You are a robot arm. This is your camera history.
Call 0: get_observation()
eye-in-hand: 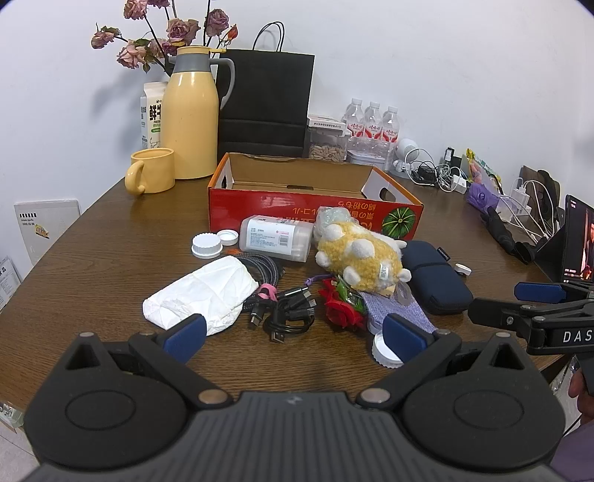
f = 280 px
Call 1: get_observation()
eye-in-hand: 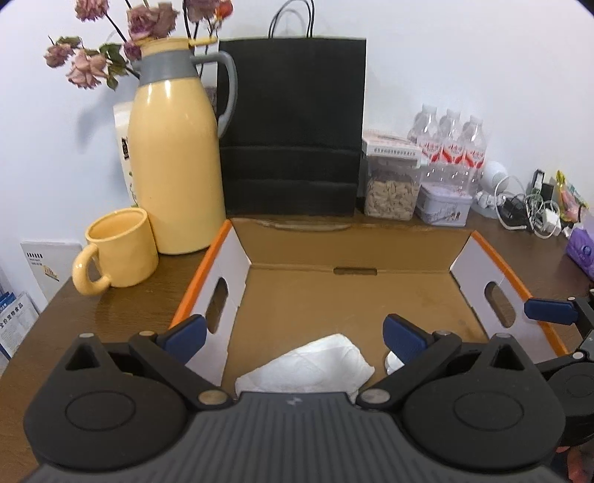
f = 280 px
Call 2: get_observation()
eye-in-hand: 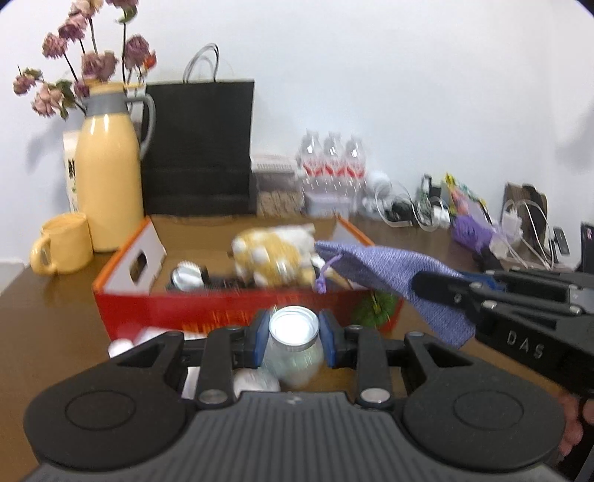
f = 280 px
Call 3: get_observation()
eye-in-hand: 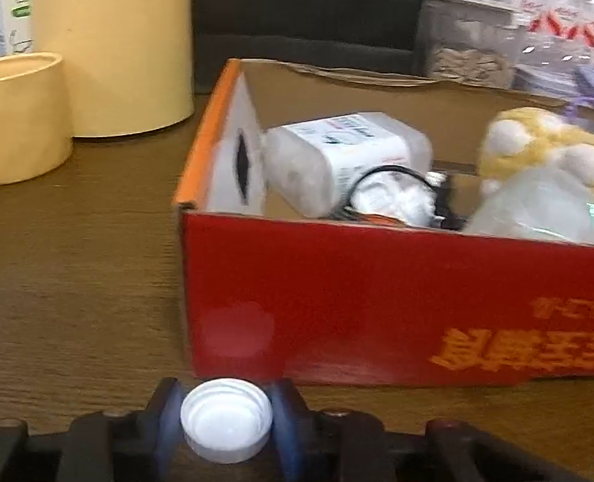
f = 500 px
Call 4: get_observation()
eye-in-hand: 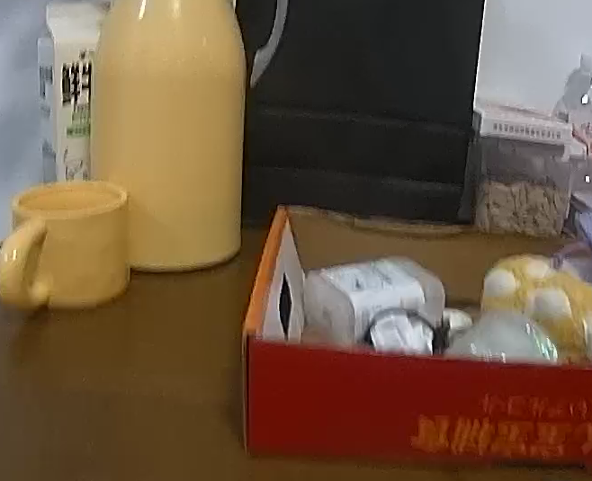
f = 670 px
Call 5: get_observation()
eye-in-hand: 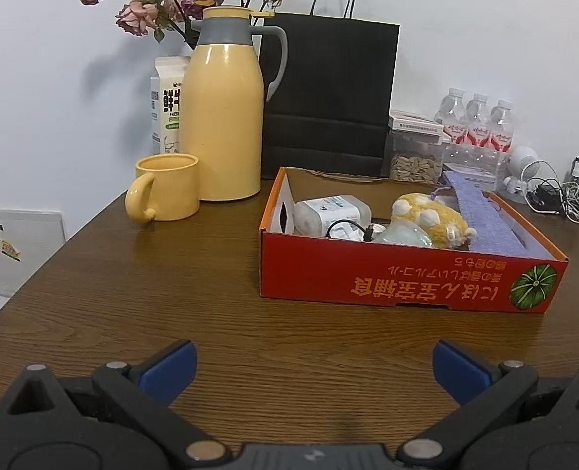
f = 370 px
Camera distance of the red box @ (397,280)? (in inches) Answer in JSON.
{"value_in": 13.2}
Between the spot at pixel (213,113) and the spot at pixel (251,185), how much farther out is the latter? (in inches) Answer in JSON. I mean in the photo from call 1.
{"value_in": 5.5}
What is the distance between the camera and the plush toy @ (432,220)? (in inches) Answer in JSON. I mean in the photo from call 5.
{"value_in": 14.5}
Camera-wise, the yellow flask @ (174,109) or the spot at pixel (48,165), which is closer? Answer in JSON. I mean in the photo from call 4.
{"value": "yellow flask @ (174,109)"}
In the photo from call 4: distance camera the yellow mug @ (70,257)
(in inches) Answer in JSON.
{"value_in": 19.3}
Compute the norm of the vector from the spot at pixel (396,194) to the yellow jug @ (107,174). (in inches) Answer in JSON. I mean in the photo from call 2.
{"value_in": 29.6}
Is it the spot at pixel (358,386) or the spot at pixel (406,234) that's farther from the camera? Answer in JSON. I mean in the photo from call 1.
{"value": "spot at pixel (406,234)"}
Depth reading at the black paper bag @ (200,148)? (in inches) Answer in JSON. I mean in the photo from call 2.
{"value_in": 21.7}
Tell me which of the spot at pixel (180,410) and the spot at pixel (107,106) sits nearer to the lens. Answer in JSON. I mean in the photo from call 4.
{"value": "spot at pixel (180,410)"}
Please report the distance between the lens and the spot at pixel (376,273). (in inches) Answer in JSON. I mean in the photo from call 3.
{"value_in": 5.8}
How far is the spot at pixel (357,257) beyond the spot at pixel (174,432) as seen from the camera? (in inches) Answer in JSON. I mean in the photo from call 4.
{"value_in": 7.1}
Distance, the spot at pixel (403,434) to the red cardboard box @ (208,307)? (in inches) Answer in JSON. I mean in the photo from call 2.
{"value_in": 8.5}
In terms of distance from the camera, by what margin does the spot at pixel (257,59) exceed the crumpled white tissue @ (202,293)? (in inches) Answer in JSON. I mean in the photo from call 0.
{"value_in": 13.3}
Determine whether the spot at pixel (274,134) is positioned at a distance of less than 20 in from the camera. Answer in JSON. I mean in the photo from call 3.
{"value": true}
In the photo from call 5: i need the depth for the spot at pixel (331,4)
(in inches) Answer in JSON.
{"value_in": 26.3}
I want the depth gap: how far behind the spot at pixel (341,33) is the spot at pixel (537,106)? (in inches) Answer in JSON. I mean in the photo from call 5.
{"value_in": 4.3}
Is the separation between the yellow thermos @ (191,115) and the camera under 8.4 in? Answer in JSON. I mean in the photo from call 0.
{"value": false}
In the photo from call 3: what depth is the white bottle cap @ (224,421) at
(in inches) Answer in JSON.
{"value_in": 5.0}
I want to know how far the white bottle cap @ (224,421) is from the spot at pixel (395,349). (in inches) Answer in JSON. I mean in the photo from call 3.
{"value_in": 2.6}
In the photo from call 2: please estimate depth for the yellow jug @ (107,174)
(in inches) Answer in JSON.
{"value_in": 15.4}
